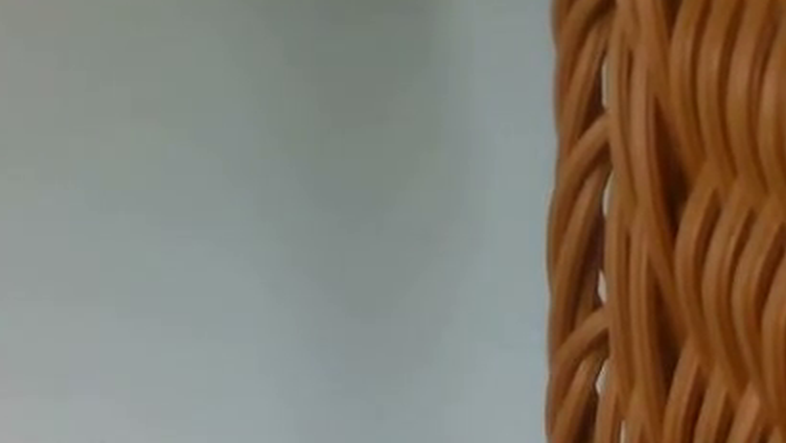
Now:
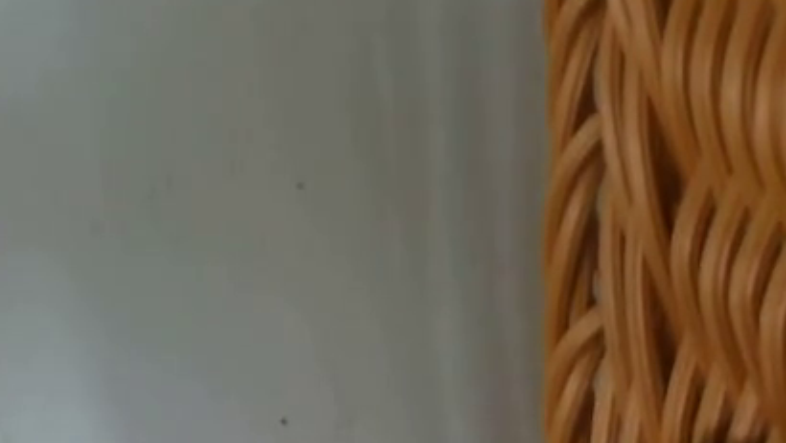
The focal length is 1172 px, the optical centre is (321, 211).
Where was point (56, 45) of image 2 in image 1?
[1, 379]
